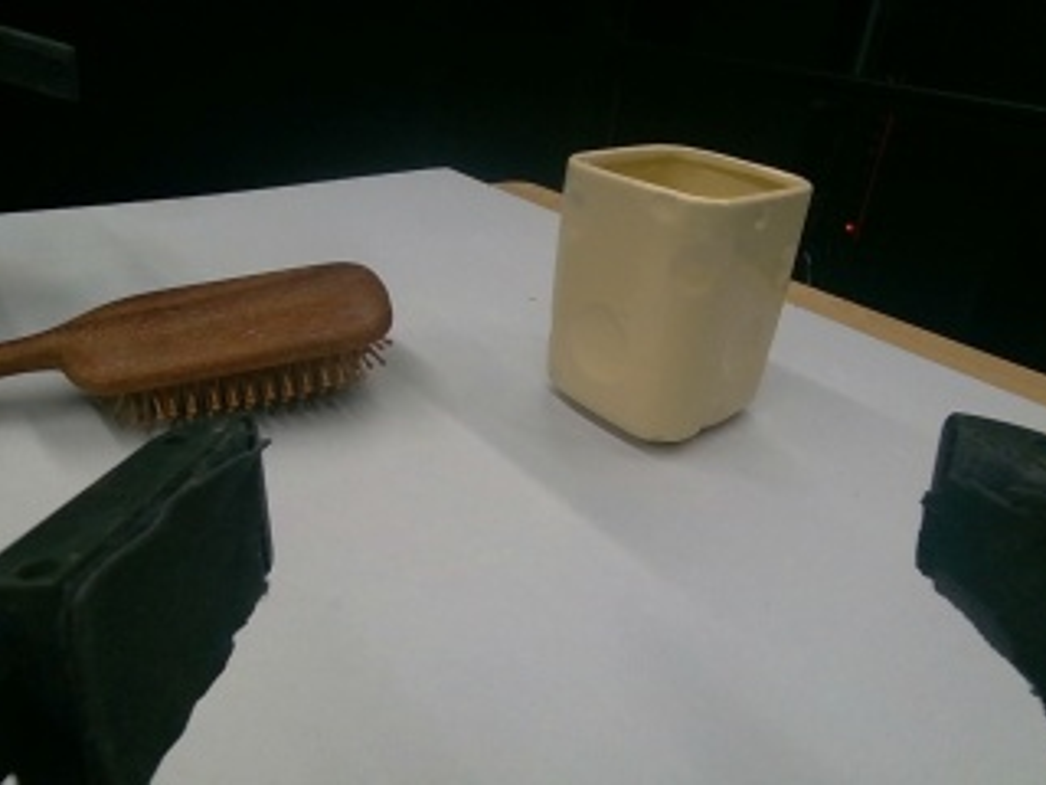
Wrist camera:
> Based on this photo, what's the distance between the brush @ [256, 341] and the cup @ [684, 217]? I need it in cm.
17.1 centimeters
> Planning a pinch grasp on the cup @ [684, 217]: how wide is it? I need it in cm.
9.6 centimeters
